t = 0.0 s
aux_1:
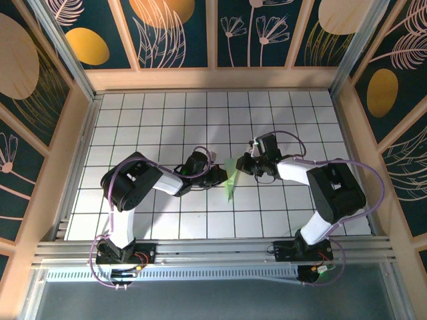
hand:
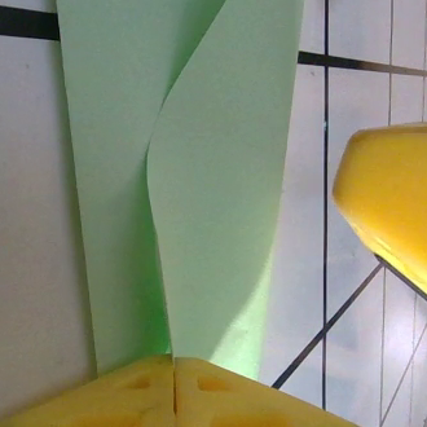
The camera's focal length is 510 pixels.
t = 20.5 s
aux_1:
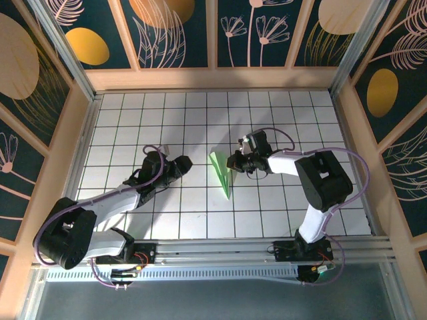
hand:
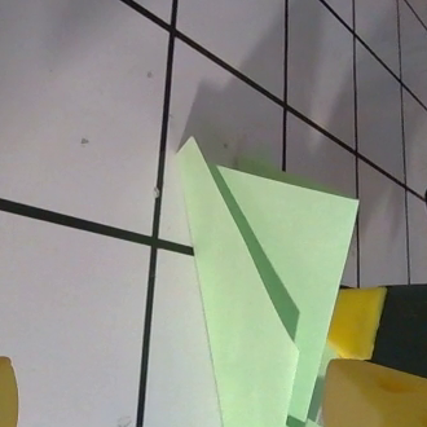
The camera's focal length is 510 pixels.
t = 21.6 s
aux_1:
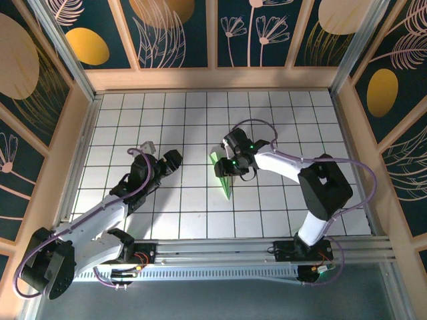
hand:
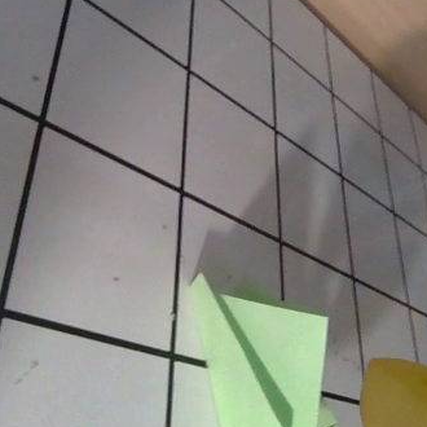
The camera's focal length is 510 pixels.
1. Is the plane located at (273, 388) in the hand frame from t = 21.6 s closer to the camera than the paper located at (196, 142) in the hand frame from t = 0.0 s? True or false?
False.
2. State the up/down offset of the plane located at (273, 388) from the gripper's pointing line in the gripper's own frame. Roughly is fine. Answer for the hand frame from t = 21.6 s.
Down 12 cm.
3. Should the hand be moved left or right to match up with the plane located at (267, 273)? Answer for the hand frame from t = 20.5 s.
Right.
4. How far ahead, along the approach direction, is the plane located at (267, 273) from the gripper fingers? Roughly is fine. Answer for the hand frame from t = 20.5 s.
About 10 cm.
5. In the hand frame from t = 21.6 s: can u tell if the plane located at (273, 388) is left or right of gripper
Right.
